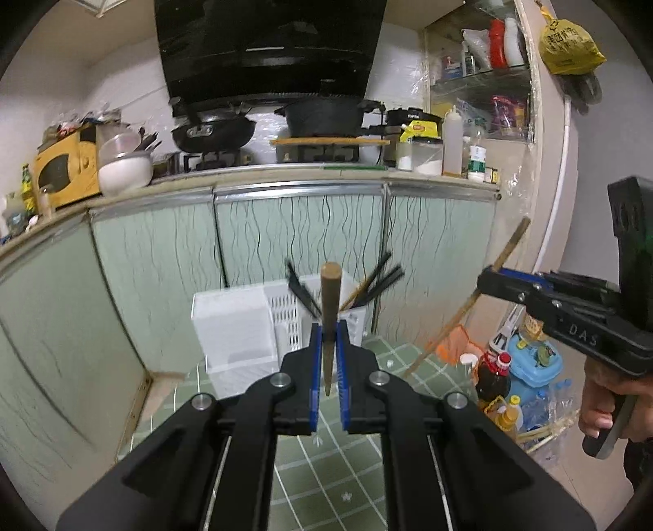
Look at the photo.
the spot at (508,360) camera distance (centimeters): 57.5
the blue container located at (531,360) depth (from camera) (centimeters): 63.6
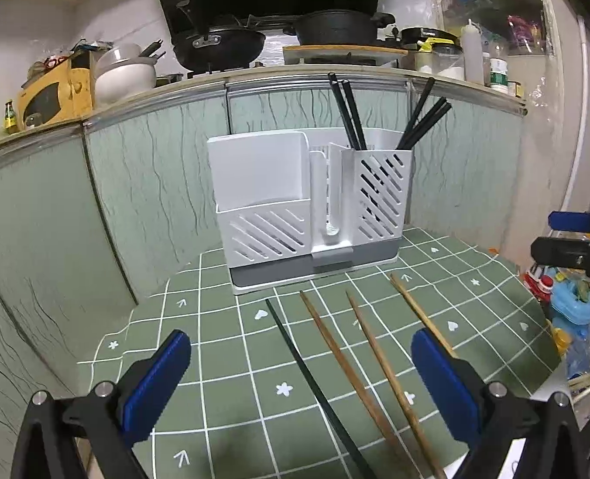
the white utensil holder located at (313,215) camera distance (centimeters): 31.4
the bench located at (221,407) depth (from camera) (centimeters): 18.9
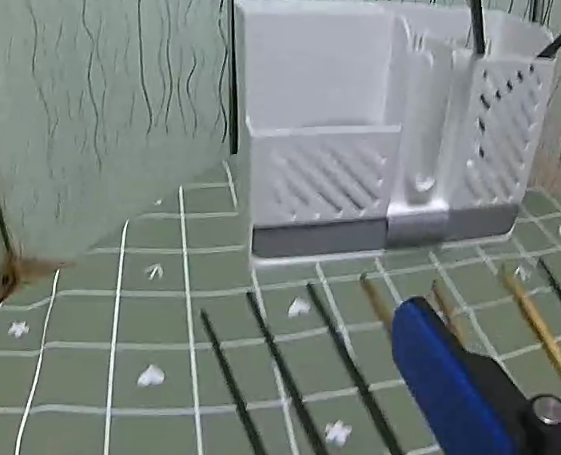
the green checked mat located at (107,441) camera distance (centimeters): 23.1
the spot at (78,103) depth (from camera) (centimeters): 71.0
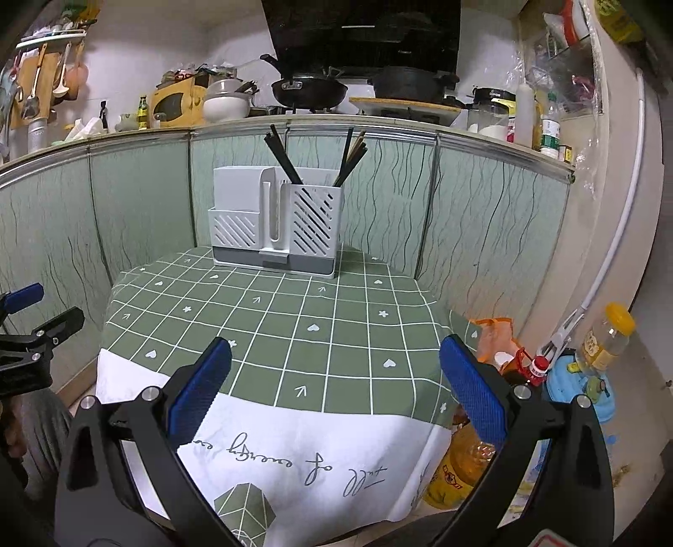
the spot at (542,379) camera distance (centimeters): 40.8
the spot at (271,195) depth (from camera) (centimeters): 40.9
